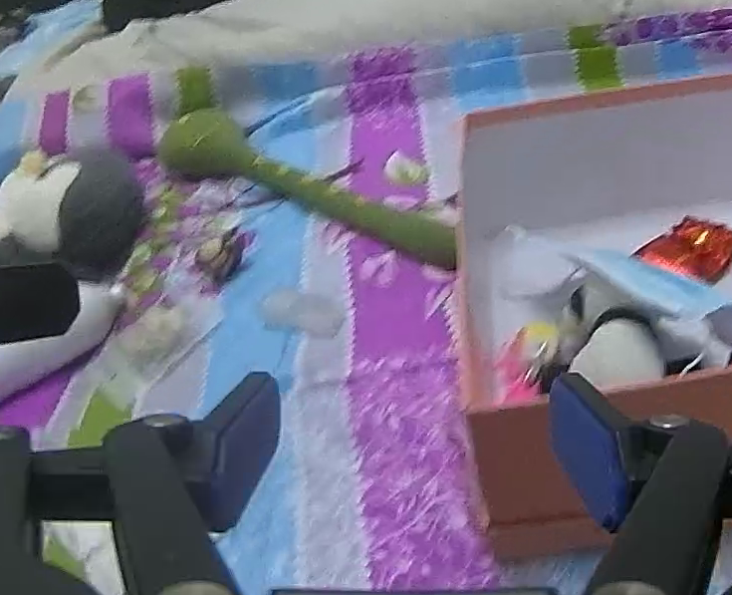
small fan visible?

no

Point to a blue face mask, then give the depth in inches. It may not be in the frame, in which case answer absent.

(651,282), 16.0 inches

